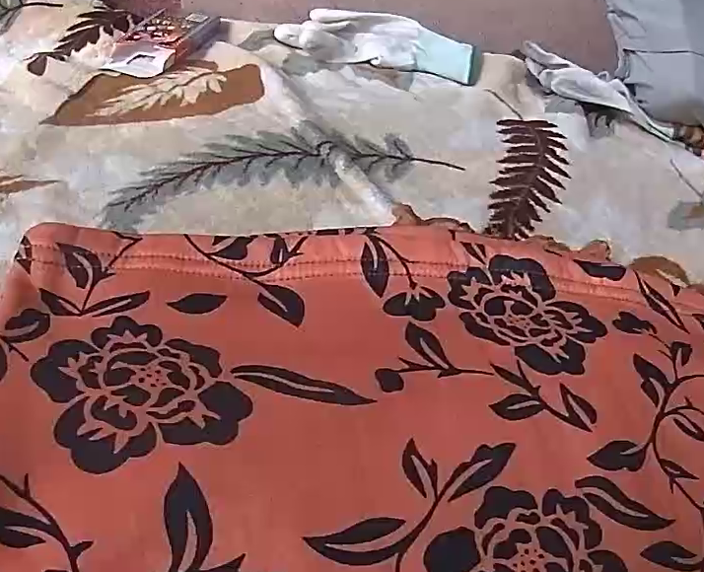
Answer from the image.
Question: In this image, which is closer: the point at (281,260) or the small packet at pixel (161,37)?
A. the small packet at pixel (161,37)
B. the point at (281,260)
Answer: B. the point at (281,260)

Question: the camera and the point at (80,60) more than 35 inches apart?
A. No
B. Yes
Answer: A. No

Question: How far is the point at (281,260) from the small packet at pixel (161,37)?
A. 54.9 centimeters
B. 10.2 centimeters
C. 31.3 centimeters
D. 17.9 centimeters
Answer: C. 31.3 centimeters

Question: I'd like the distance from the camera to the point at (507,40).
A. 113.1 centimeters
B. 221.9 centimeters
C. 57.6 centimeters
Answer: C. 57.6 centimeters

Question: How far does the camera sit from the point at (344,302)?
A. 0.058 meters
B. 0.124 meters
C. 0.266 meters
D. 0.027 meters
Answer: C. 0.266 meters

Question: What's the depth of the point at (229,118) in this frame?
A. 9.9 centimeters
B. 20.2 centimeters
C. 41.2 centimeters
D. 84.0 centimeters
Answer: C. 41.2 centimeters

